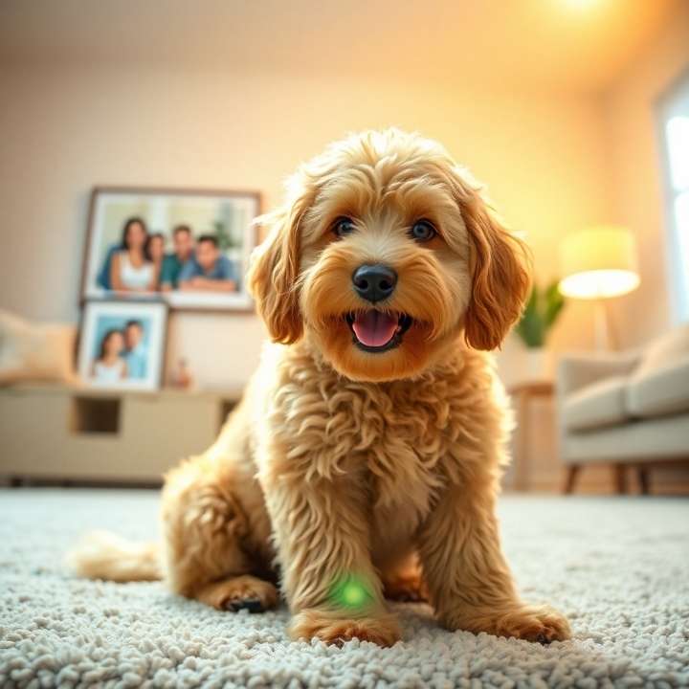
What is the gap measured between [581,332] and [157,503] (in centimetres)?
465

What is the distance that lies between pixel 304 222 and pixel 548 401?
5.58 meters

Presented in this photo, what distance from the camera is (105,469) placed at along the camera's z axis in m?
4.92

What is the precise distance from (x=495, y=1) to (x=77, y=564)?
546 cm

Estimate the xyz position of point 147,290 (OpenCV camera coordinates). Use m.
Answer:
(-1.90, -0.52, 6.12)

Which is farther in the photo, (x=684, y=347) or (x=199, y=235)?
(x=199, y=235)

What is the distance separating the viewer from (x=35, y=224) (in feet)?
20.8

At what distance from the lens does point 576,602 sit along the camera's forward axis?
1241 millimetres

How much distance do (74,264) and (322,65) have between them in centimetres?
319

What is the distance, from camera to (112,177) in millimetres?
6457

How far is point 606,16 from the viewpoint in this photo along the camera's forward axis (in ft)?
18.2

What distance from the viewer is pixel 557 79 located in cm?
649

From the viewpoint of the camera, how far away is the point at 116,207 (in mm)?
6320

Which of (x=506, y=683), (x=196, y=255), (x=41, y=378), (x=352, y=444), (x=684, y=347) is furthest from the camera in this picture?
(x=196, y=255)

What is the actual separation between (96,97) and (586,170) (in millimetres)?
5220

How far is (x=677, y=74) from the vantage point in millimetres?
5695

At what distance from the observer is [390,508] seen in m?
1.10

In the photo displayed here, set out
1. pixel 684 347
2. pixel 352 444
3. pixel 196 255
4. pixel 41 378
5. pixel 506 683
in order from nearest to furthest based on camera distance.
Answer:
pixel 506 683, pixel 352 444, pixel 684 347, pixel 41 378, pixel 196 255

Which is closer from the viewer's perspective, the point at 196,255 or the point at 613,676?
the point at 613,676

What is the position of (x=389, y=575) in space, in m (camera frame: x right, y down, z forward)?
(0.10, 0.49, 1.34)

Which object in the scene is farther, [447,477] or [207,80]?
[207,80]

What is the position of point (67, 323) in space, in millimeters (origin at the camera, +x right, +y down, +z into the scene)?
(-2698, -200, 6164)

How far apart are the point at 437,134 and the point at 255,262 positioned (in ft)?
19.0
